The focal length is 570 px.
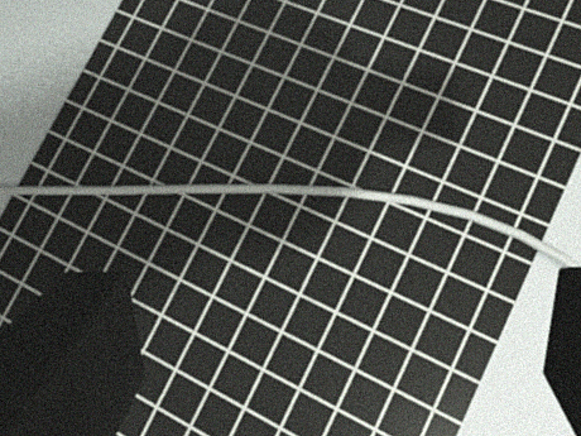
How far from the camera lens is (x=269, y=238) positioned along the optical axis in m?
0.323

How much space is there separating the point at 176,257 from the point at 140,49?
136mm

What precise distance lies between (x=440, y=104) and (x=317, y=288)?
0.124 metres

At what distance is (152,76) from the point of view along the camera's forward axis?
36.4 cm

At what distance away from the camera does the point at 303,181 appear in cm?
32.6

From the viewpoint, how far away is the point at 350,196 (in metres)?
0.315

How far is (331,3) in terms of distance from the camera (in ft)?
1.138

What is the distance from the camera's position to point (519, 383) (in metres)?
0.277

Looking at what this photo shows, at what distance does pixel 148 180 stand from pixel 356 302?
0.145 metres

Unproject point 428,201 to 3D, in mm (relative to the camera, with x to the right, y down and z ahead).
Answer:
(74, -9, 303)

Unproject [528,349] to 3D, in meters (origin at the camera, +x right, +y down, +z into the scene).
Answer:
(0.120, 0.066, 0.279)

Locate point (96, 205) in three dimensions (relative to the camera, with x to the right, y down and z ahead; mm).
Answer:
(-116, -7, 353)

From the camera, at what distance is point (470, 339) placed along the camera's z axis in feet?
0.940

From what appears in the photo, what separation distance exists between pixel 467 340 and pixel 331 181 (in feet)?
0.371

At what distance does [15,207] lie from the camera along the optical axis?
14.39 inches

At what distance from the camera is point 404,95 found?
1.061ft
